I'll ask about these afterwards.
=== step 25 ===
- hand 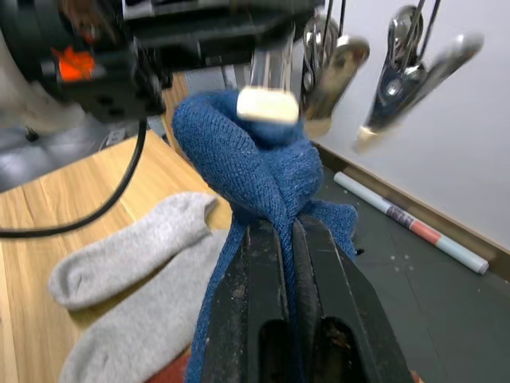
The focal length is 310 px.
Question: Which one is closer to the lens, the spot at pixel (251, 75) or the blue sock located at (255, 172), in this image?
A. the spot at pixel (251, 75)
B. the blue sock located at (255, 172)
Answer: B

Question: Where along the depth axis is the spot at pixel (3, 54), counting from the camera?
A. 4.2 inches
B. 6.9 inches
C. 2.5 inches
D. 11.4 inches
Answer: A

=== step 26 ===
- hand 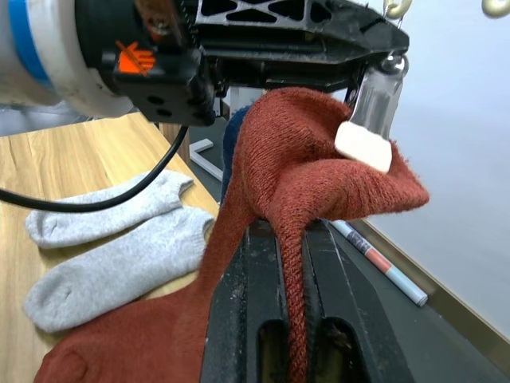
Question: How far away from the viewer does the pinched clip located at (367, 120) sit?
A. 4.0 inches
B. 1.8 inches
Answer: A

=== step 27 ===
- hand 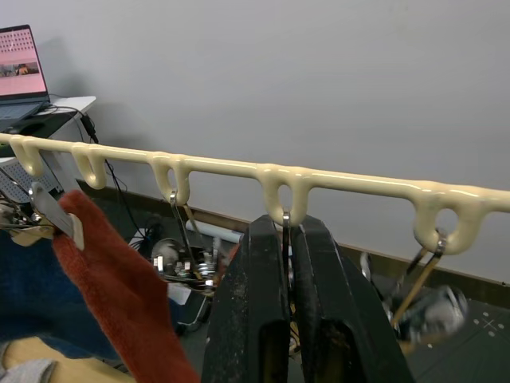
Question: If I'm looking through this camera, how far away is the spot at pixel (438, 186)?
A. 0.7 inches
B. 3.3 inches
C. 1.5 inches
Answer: B

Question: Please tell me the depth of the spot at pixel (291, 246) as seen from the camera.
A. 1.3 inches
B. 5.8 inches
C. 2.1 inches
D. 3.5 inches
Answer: D

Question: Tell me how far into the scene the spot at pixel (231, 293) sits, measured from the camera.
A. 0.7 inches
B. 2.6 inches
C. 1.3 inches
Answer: B

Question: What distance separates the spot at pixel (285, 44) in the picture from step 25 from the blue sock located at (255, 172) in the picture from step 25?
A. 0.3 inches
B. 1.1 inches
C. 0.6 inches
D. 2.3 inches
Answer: D

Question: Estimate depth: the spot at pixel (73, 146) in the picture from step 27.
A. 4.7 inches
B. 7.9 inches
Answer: A

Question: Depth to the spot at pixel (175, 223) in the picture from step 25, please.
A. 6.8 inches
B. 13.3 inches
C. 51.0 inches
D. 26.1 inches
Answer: B

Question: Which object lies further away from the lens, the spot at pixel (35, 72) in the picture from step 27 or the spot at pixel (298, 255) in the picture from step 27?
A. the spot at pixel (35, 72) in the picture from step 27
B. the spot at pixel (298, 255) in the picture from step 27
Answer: A

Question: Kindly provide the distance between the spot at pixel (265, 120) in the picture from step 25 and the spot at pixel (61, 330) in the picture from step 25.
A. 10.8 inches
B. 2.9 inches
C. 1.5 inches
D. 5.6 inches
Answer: A

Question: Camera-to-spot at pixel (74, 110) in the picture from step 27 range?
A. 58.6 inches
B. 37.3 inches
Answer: B

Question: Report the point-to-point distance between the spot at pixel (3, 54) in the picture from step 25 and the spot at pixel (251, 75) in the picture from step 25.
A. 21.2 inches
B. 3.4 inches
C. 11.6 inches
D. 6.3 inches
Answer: B

